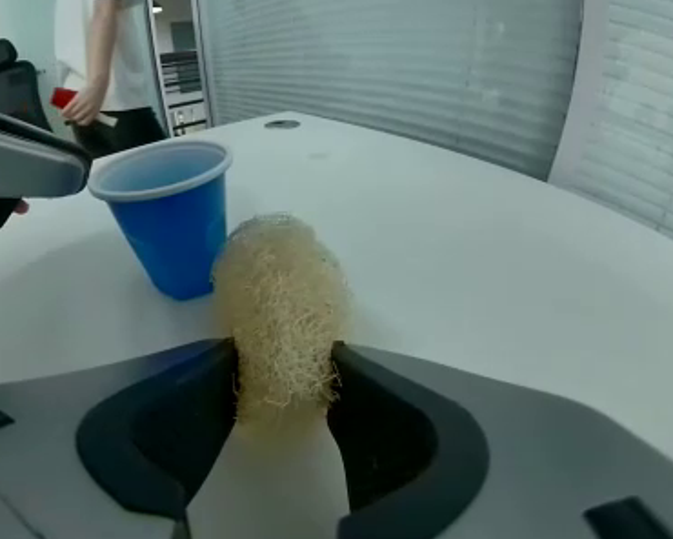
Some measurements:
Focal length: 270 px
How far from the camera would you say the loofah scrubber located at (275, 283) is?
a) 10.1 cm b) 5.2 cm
a
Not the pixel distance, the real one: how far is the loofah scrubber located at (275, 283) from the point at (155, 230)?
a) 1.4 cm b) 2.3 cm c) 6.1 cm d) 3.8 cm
c
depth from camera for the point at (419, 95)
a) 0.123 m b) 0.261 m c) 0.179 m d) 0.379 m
d
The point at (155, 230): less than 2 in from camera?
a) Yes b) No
b
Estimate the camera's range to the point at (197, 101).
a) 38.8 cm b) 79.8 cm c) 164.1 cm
c
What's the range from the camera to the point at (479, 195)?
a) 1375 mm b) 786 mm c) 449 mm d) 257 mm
d
